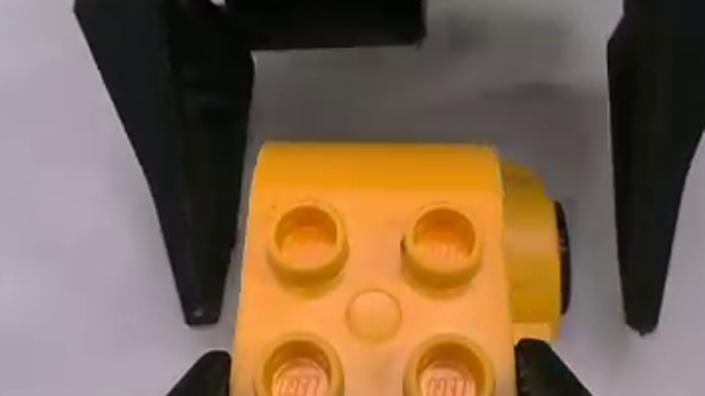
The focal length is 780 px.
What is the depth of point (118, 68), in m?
0.164
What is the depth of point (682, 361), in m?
0.180
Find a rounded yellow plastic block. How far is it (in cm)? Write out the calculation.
Pixel: (395, 289)
Endpoints: (235, 352), (513, 377)
Span in the image = sqrt((513 - 235)^2 + (377 - 352)^2) = 279 px
Real span ≈ 3.1 cm
Distance from the camera = focal length * real span / span in the image = 780 * 3.1 / 279 = 8.7 cm
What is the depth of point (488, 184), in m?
0.100
